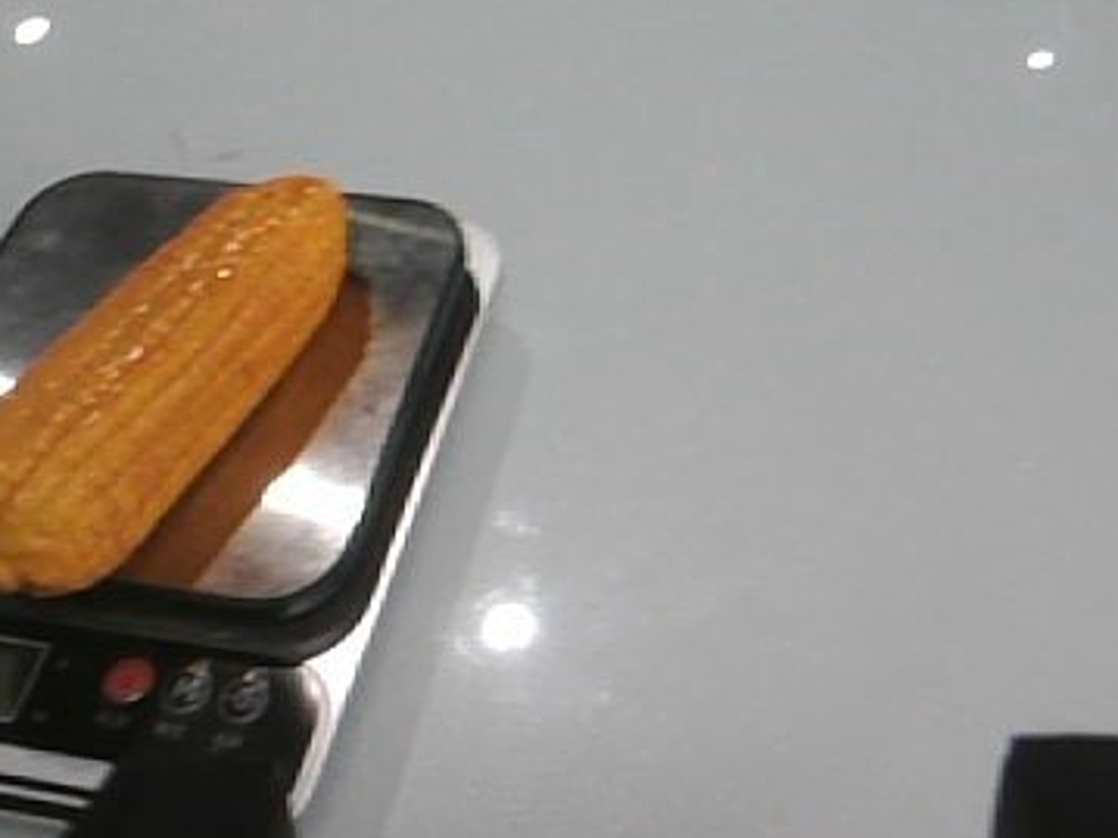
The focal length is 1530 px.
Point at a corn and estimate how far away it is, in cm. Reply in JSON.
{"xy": [73, 462], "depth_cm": 34.1}
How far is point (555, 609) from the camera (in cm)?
39.3
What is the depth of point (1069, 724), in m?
0.36
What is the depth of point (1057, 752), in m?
0.11
